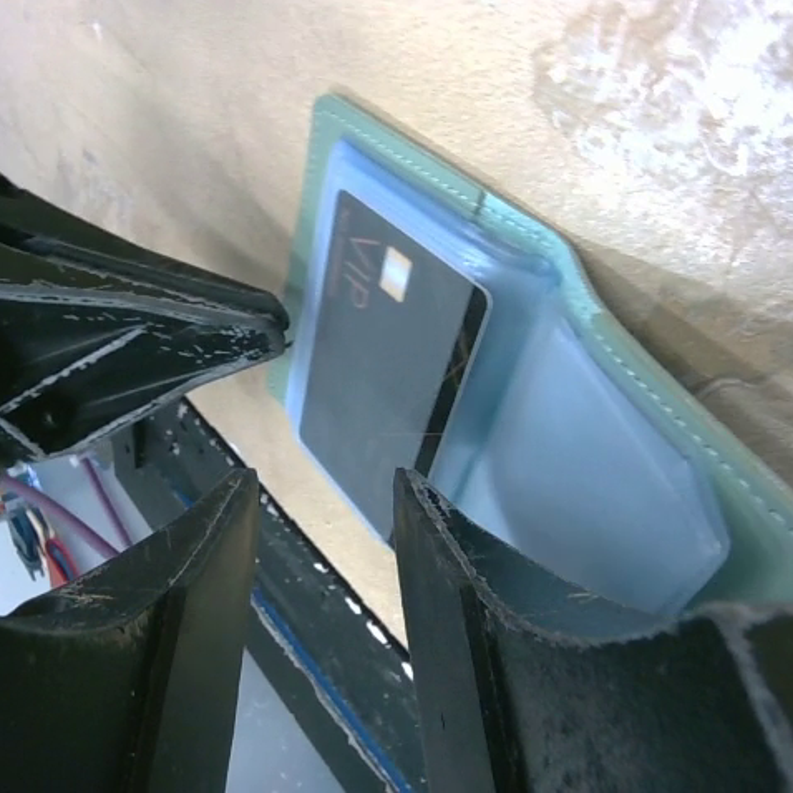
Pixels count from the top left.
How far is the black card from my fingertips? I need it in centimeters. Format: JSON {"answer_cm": 4.2}
